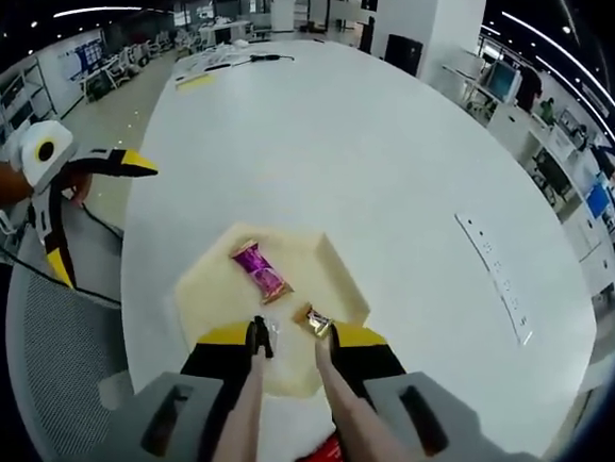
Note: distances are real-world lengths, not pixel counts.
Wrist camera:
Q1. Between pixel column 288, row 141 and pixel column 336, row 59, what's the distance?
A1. 83.8 cm

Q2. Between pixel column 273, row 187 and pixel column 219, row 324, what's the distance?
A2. 22.4 cm

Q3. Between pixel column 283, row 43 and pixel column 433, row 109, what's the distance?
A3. 113.5 cm

